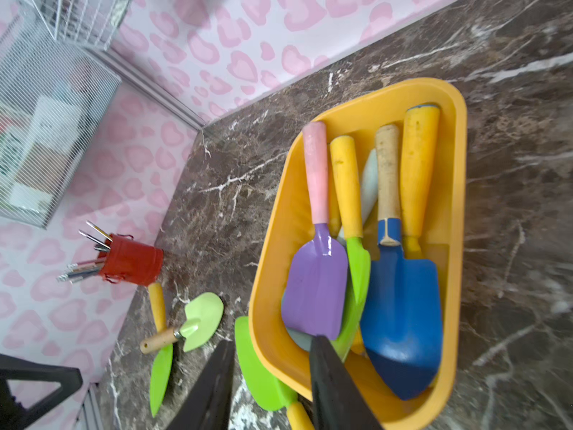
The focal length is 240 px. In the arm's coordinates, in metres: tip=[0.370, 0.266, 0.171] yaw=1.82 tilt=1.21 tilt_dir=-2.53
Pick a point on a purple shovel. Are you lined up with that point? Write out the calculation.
Purple shovel: pixel (316, 282)
Going straight down, the gripper lands at: (398, 372)
Gap right in the image: about -0.049 m
Gap up in the image: about 0.070 m
Image right, in the arm's axes = (cos(yaw), sin(yaw)) = (cos(1.82), sin(1.82)) = (-0.247, 0.969)
Image up, in the arm's axes = (-sin(yaw), cos(yaw)) = (-0.969, -0.247)
Move = gap right * image right + gap up * image up = -0.049 * (-0.247, 0.969) + 0.070 * (-0.969, -0.247) = (-0.056, -0.065) m
New position = tip + move = (0.370, 0.266) + (-0.056, -0.065) = (0.314, 0.201) m
Distance to move = sqrt((-0.056)^2 + (-0.065)^2) = 0.086 m
Lined up (within 0.02 m)? 0.086 >= 0.02, so no
